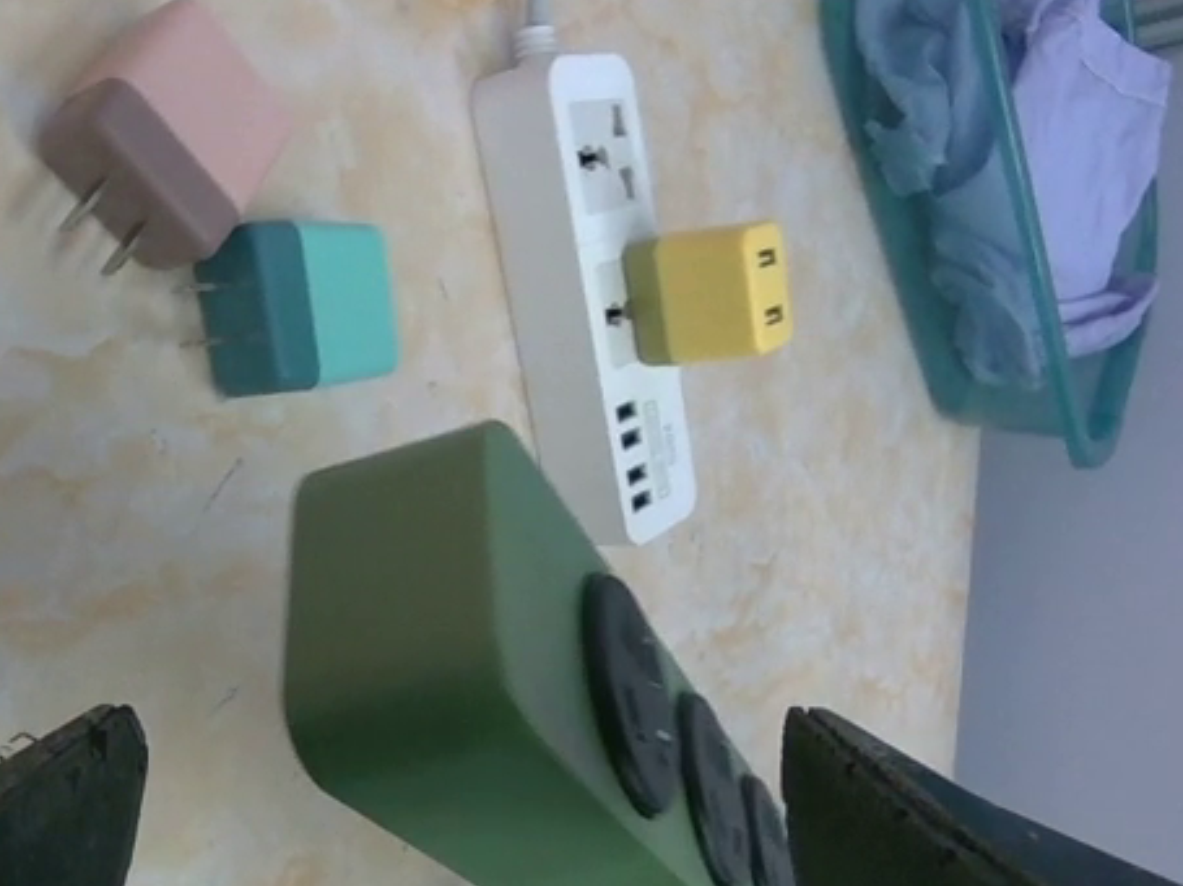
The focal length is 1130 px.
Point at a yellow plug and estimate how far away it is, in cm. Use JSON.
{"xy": [711, 292], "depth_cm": 35.2}
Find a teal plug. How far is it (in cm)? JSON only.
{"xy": [297, 284], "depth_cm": 27.3}
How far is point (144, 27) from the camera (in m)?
0.248
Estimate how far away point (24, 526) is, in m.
0.252
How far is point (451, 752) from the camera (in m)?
0.123
